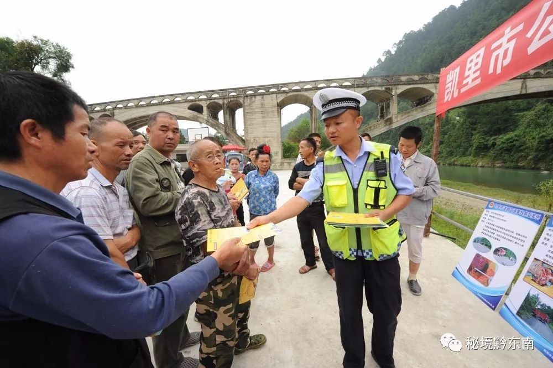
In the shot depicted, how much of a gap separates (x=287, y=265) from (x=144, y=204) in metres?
2.46

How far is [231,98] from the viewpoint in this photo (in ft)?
71.9

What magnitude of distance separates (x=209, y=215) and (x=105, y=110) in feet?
95.2

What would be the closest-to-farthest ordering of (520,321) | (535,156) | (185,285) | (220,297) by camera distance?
(185,285)
(220,297)
(520,321)
(535,156)

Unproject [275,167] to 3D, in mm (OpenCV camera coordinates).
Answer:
(-116, -1393, 19234)

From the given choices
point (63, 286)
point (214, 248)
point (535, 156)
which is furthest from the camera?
point (535, 156)

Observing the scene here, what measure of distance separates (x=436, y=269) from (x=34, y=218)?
414cm

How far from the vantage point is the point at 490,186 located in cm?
1571

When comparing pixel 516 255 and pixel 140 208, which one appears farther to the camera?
pixel 516 255

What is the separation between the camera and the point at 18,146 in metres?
0.70

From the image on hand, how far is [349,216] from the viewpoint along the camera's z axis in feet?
5.11

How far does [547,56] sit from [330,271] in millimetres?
3009

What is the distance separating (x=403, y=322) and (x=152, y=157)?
9.48 ft

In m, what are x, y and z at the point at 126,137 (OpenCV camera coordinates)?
(-1.06, -0.33, 1.62)

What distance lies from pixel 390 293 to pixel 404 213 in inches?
63.4

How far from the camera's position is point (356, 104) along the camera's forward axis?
1700mm

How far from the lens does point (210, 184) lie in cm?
174

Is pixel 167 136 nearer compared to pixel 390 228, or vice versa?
pixel 390 228

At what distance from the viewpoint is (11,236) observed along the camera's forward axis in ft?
1.86

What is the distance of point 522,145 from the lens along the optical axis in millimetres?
22297

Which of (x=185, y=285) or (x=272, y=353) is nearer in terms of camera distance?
(x=185, y=285)

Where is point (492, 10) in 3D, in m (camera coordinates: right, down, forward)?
(42.51, -34.10, 44.97)

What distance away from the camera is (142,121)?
82.4ft
